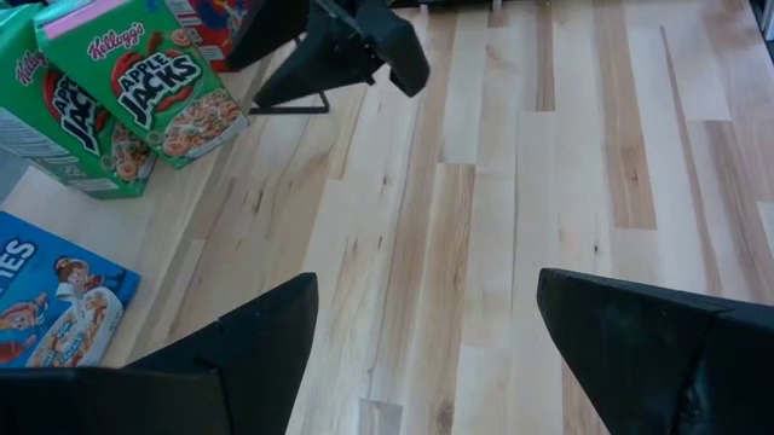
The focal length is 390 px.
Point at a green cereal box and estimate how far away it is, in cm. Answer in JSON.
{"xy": [116, 42], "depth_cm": 24.1}
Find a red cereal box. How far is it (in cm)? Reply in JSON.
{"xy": [211, 18], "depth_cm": 32.9}
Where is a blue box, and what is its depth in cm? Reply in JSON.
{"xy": [68, 290], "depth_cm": 22.7}
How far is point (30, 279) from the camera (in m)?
0.207
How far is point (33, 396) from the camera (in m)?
0.036
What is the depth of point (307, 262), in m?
0.430
